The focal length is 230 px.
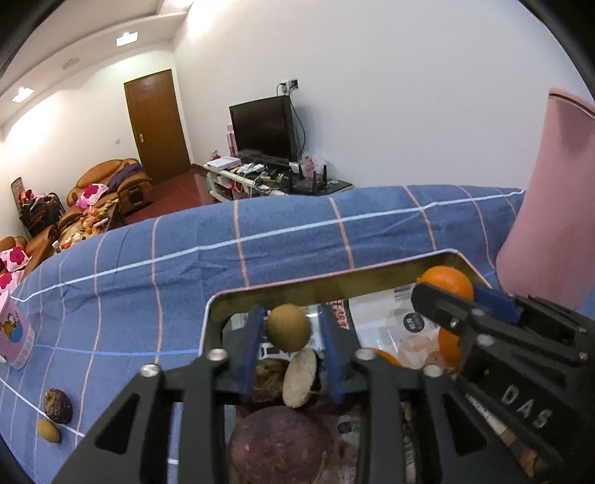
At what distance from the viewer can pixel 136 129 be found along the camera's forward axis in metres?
2.770

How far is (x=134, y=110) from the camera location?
2585 millimetres

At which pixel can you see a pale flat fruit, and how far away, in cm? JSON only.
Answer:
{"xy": [299, 375], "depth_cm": 9.9}

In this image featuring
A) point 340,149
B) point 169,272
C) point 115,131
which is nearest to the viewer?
point 169,272

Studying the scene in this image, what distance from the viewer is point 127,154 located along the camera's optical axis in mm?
2869

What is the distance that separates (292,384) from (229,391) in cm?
4.6

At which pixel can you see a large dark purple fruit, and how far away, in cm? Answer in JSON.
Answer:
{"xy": [280, 445], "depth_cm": 6.8}

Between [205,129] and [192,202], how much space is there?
44.13 inches

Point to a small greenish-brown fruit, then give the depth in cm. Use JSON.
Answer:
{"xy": [288, 326], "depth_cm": 10.1}

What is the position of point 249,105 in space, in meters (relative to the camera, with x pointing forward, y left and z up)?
(1.383, 0.299, 1.080)

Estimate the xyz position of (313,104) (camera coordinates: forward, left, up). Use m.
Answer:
(1.157, -0.138, 0.907)

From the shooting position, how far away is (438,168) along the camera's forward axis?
788 millimetres

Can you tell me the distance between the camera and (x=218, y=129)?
7.603 feet

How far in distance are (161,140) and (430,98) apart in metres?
4.071

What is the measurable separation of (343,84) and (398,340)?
125.4cm

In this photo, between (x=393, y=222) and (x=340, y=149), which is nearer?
(x=393, y=222)

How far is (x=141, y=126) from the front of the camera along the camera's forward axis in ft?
9.230

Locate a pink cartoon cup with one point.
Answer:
[15, 342]

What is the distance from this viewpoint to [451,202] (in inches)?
7.78

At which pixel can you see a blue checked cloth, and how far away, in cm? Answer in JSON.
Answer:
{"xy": [298, 237], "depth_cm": 19.0}

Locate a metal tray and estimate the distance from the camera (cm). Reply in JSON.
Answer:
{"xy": [208, 323], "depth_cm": 12.9}

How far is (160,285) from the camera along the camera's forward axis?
183 mm

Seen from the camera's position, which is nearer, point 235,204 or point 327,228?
point 327,228
